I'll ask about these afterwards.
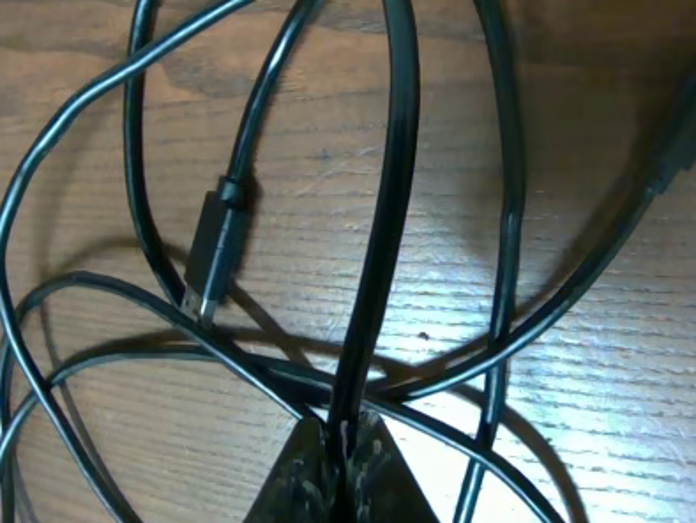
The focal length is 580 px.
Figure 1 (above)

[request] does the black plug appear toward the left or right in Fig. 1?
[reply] left
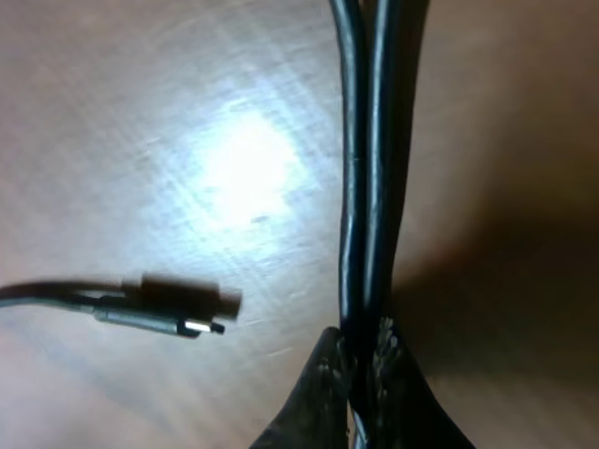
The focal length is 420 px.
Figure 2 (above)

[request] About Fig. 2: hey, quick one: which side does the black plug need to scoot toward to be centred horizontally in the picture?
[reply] right
